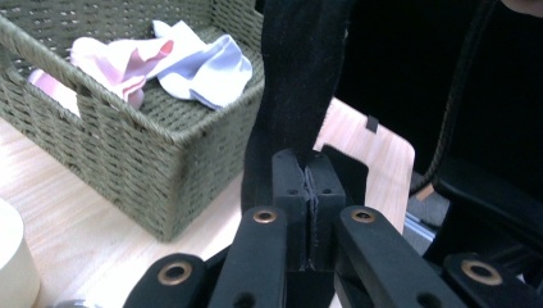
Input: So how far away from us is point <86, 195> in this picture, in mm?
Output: 237
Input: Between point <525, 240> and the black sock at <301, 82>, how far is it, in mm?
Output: 405
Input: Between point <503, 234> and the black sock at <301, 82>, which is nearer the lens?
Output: black sock at <301, 82>
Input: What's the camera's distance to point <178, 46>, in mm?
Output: 386
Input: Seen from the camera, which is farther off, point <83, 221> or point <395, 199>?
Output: point <395, 199>
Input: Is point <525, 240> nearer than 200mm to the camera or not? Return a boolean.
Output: false
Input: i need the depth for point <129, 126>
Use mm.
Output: 168
